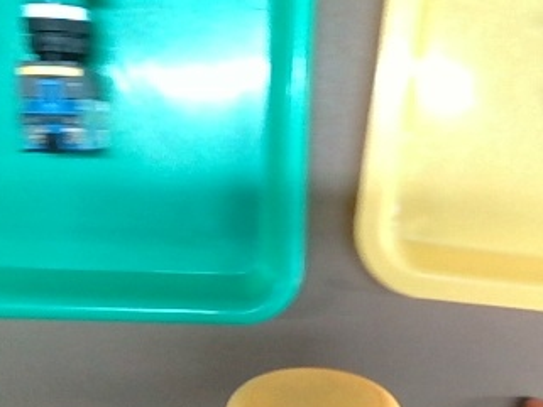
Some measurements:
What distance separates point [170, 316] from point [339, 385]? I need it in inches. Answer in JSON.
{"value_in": 7.7}
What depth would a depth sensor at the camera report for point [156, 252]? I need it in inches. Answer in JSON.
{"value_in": 13.9}
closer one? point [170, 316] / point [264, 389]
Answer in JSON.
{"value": "point [264, 389]"}
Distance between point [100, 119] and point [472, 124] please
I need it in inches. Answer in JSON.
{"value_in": 7.5}
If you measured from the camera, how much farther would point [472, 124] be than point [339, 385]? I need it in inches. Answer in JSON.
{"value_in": 7.7}
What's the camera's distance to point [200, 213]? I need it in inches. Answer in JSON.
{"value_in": 13.8}
